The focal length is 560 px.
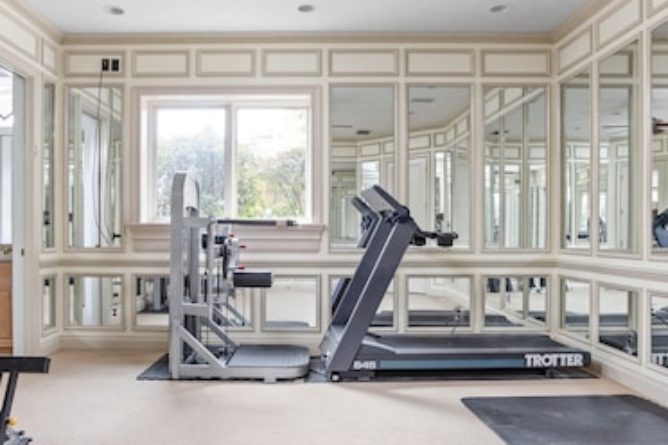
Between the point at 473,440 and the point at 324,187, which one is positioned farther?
the point at 324,187

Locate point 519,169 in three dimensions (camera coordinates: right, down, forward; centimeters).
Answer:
(196, -56, 606)

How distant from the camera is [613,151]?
5.02m

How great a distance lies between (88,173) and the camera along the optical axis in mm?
5947

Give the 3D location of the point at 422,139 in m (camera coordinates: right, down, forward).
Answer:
(0.94, -0.89, 6.08)

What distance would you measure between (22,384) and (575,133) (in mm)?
5586

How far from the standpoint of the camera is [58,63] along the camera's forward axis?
5873 millimetres

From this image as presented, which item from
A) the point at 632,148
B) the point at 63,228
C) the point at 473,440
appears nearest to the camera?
the point at 473,440

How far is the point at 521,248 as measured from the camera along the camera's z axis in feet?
19.9

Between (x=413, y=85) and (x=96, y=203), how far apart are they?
12.1 ft

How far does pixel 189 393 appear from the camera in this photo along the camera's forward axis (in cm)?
430

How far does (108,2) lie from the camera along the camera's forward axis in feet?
16.7

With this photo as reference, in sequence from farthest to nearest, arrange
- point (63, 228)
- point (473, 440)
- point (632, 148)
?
point (63, 228) > point (632, 148) > point (473, 440)

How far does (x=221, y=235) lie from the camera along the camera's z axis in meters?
5.25

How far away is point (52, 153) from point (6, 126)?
0.99 m

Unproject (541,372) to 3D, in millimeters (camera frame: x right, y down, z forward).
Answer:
(1888, 1380, 5172)

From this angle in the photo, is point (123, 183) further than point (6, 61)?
Yes

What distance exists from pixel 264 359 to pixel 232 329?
1.08 meters

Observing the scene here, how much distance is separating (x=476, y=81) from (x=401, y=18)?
110 centimetres

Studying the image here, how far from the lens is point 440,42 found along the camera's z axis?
6068mm

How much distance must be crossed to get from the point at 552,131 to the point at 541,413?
3.25m

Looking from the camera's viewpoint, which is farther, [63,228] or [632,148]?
[63,228]

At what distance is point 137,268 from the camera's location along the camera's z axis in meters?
5.90
